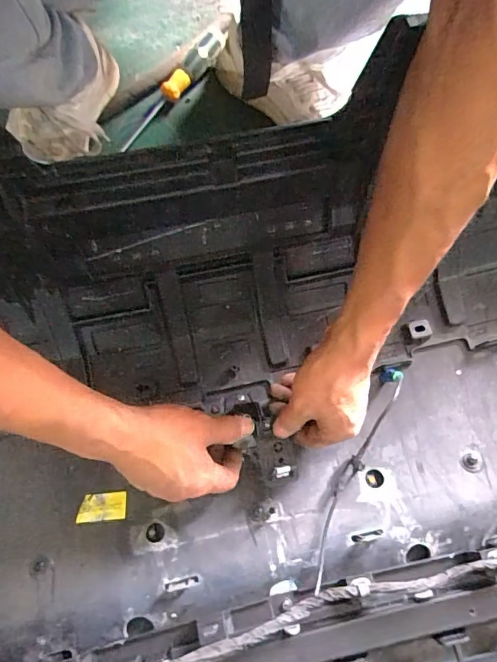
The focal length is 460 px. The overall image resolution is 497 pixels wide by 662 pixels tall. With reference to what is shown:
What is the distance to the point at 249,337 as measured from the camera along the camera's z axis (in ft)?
1.653

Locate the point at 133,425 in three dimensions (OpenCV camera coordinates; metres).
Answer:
(-0.087, 0.072, 0.350)

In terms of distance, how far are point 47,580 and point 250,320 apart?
31.3 centimetres

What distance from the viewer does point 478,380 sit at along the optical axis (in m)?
0.493

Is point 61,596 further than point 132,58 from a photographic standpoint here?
No

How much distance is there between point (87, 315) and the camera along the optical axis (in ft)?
1.547

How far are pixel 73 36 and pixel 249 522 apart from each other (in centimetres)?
50.9

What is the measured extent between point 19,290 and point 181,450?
8.49 inches

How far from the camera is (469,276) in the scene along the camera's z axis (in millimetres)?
513

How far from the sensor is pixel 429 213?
29.3cm

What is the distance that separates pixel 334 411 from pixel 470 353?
209mm

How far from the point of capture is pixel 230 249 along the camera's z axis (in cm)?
47.1

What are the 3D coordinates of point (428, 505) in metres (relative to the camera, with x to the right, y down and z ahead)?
(0.175, 0.169, 0.446)

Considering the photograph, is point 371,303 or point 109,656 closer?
point 371,303

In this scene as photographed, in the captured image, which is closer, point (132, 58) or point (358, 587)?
point (358, 587)

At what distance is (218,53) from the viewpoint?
0.634 m

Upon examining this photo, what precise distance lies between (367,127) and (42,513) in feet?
1.489

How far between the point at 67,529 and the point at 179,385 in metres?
0.173

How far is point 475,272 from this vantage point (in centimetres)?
51.4

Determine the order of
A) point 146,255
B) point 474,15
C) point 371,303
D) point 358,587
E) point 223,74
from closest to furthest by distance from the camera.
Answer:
point 474,15
point 371,303
point 358,587
point 146,255
point 223,74

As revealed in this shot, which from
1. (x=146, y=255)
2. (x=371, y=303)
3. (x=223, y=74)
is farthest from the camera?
(x=223, y=74)

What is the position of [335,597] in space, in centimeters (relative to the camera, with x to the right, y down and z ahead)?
(7.3, 22.3, 38.3)

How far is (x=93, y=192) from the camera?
1.246 feet
